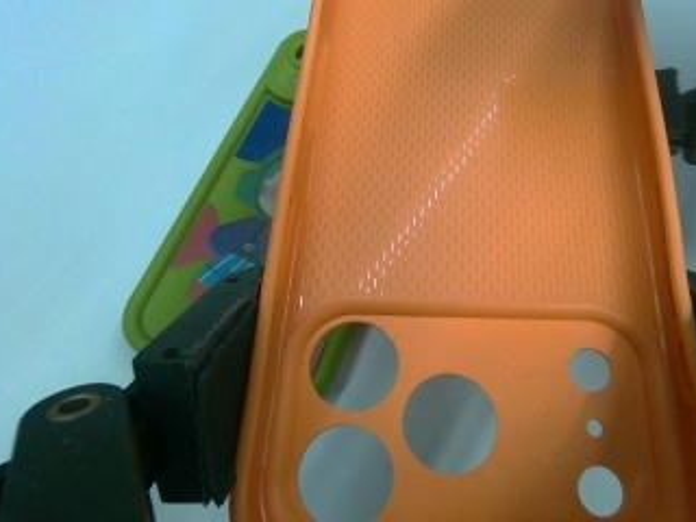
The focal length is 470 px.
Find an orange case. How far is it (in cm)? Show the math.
Location: (481, 218)
Edge pixels: (268, 261), (684, 261)
Size in the image = 684 - 268 = 416 px
Real size ≈ 7.1 cm
Depth = focal length × real size / size in the image = 470 × 7.1 / 416 = 8.0 cm
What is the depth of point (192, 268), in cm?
16.9
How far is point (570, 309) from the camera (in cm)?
8.2
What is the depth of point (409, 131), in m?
0.10
